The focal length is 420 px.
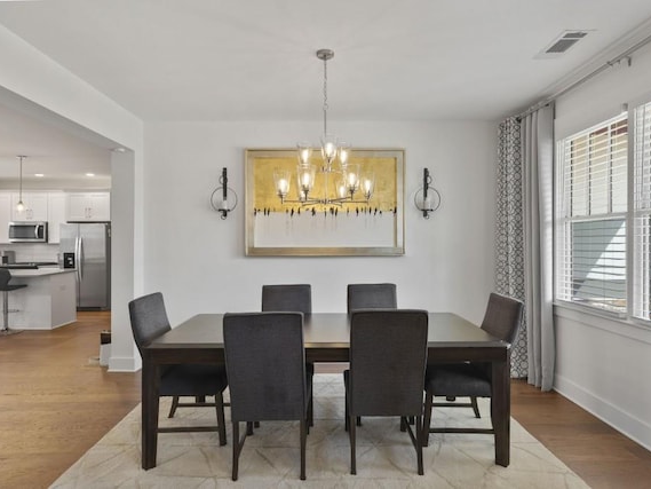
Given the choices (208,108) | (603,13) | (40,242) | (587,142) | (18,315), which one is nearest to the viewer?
(603,13)

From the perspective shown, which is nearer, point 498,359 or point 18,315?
point 498,359

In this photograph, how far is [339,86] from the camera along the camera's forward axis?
3.48m

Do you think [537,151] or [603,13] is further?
[537,151]

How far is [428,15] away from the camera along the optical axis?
239 cm

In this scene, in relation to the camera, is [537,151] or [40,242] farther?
[40,242]

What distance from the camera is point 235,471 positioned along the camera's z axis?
7.75 ft

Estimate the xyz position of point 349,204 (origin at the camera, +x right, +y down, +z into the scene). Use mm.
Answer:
(256, -423, 4471)

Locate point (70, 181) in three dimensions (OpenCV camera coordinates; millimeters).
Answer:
(-4977, -1229, 8407)

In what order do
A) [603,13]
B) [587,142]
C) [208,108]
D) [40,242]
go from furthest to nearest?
[40,242], [208,108], [587,142], [603,13]

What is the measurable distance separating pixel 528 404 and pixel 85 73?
4.34 meters

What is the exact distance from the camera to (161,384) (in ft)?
8.54

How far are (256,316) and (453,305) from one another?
113 inches

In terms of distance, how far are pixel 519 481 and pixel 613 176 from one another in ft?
7.33

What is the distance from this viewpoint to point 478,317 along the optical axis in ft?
14.8

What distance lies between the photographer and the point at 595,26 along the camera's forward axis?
8.28 ft

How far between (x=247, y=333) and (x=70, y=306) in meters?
6.01

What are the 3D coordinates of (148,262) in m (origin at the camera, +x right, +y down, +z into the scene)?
(-1.89, 0.20, 4.57)

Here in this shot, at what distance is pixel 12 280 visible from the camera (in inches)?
254

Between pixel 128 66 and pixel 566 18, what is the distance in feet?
9.61

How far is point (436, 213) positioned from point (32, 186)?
7937 mm

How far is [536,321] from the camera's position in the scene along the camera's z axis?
148 inches

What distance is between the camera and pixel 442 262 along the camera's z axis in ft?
14.8
